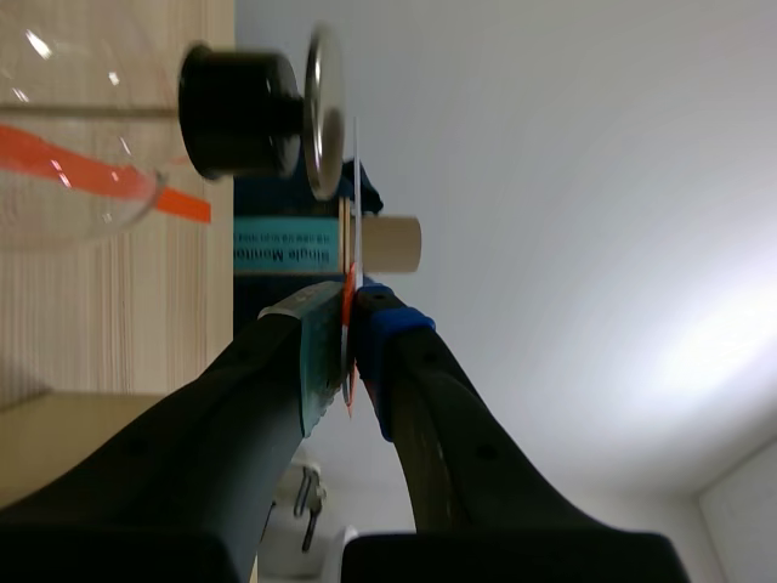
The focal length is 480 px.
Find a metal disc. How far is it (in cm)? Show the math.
Position in the image: (324, 90)
Opposite edges: (323, 26), (323, 199)
Apparent size = 199 - 26 = 173 px
True size: about 4.6 cm
Depth = focal length * true size / apparent size = 480 * 4.6 / 173 = 12.8 cm
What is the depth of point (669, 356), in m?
1.50
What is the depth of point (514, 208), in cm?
110.0
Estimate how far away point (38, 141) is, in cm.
22.3
